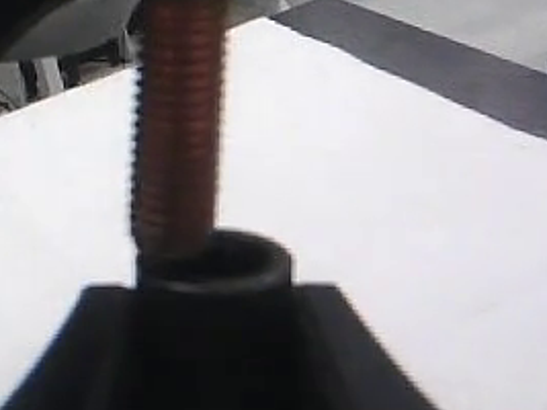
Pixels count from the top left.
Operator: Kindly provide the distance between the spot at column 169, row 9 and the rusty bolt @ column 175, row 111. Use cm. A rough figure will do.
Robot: 1
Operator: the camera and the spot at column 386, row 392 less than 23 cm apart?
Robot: Yes
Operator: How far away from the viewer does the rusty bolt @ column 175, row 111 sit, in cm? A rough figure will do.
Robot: 10
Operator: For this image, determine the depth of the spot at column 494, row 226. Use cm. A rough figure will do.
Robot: 57
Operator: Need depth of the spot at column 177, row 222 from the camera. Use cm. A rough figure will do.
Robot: 11
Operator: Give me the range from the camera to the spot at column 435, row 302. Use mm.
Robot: 524
